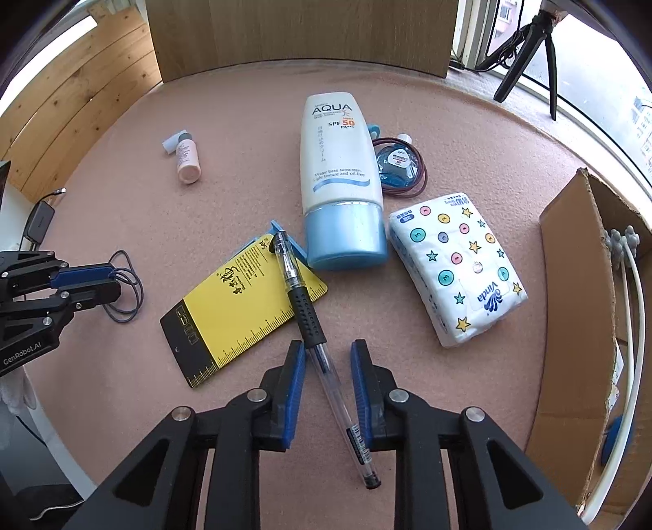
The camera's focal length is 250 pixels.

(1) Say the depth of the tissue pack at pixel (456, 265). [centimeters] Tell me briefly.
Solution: Roughly 10.2 cm.
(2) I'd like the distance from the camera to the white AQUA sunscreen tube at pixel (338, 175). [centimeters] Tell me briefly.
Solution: Approximately 12.0 cm.
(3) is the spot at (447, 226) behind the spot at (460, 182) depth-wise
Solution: No.
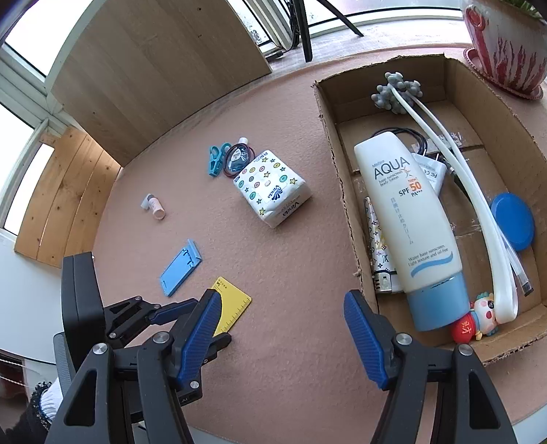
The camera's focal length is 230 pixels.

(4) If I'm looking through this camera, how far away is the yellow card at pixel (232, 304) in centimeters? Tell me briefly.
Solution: Roughly 20.0 cm from the viewpoint.
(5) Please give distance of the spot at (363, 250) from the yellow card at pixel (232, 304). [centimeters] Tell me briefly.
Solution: About 13.2 cm.
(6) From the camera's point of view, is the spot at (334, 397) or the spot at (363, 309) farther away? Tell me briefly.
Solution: The farther one is the spot at (334, 397).
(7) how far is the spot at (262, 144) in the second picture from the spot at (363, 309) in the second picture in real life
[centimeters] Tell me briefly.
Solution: Somewhere around 23.4 cm.
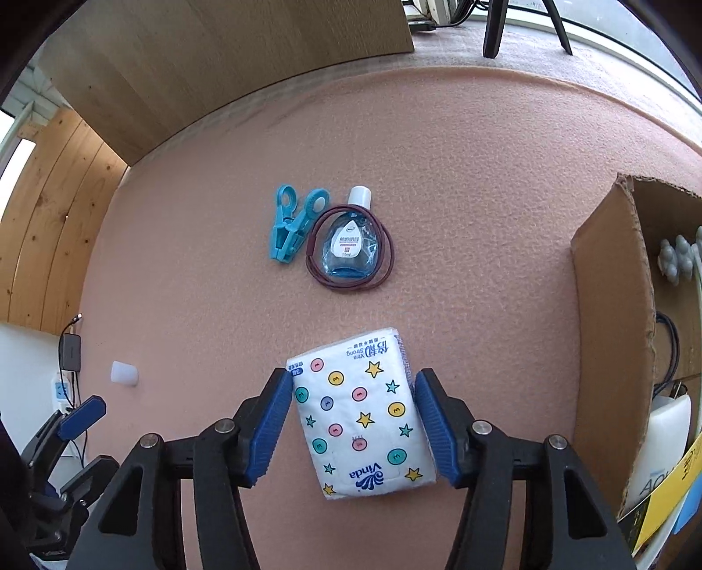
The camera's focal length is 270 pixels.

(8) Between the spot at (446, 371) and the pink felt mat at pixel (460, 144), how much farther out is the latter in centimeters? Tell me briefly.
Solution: 2.0 cm.
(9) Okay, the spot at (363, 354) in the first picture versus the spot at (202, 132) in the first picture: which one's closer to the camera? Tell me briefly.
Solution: It's the spot at (363, 354) in the first picture.
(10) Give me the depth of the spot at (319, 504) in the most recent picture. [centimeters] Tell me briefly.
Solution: The spot at (319, 504) in the most recent picture sits about 11.9 cm away.
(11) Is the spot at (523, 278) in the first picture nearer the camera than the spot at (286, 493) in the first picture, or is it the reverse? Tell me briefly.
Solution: That's the spot at (286, 493) in the first picture.
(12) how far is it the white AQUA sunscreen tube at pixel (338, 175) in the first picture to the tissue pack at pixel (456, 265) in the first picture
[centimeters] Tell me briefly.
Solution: It comes to 7.2 cm.
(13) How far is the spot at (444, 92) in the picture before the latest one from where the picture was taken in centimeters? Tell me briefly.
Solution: That's 16.2 cm.
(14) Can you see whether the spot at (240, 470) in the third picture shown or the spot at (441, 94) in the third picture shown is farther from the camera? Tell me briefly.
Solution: The spot at (441, 94) in the third picture shown is more distant.
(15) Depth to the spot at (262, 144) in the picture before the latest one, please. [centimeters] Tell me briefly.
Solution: It's about 27.3 cm away.
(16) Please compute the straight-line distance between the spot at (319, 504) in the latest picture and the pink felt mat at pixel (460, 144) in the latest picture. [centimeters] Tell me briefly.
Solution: My estimate is 22.6 cm.
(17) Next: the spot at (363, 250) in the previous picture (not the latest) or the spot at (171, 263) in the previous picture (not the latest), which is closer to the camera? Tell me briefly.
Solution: The spot at (363, 250) in the previous picture (not the latest) is closer.
